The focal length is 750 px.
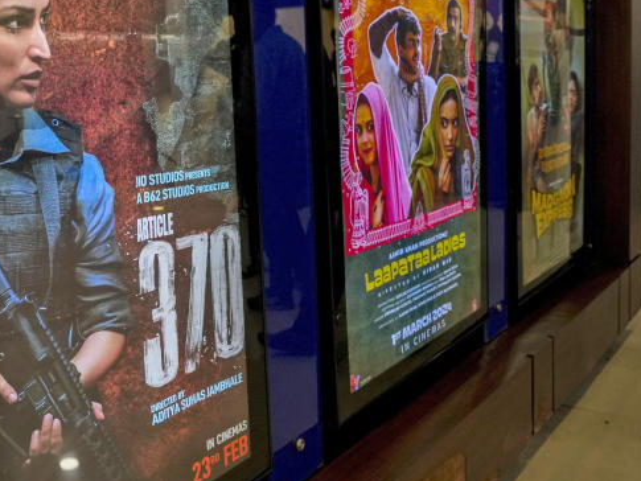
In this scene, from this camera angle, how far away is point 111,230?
1025mm

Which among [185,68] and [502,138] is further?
[502,138]

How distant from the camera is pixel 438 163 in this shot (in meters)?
1.79

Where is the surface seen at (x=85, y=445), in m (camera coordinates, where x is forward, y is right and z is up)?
(1.01, -0.29, -0.26)

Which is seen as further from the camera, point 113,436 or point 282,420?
point 282,420

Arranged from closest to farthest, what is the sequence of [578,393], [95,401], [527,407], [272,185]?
[95,401] → [272,185] → [527,407] → [578,393]

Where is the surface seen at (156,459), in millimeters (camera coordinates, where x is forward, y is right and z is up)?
(1116, -228, -309)

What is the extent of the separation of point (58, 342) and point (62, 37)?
37 cm

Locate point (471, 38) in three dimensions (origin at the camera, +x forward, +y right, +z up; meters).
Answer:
(1.91, 0.40, 0.53)

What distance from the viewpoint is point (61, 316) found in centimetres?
97

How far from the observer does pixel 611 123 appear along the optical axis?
284cm

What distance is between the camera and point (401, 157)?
5.40ft

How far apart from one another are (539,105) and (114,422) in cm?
174

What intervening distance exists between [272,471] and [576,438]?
49.2 inches

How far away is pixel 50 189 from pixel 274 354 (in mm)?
521

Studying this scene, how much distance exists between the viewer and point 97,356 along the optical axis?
1.02 meters

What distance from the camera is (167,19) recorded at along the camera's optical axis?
1066 millimetres

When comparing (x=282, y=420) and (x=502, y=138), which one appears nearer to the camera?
(x=282, y=420)

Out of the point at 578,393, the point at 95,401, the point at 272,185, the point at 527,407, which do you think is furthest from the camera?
the point at 578,393

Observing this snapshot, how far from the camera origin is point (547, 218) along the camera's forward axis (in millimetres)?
2446

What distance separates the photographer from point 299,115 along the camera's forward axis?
53.0 inches

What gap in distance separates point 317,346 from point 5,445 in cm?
64

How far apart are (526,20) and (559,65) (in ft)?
1.08
